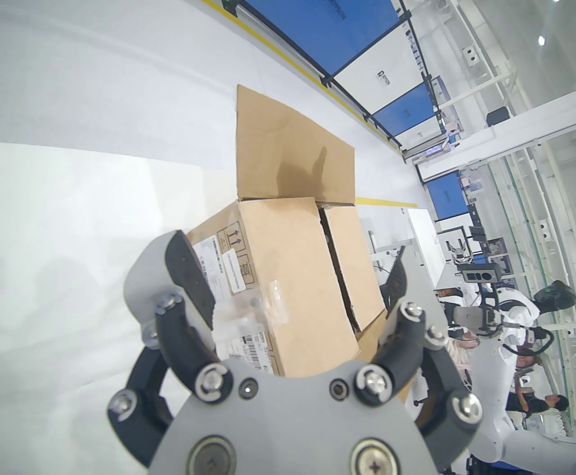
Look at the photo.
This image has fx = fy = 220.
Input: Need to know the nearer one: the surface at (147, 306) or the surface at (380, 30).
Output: surface at (147, 306)
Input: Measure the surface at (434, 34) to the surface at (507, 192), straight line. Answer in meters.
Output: 4.19
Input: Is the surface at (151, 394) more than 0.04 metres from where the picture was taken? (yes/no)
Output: yes
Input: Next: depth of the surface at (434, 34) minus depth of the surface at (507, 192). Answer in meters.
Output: -1.23
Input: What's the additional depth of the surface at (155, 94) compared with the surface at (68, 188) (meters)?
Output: 0.79
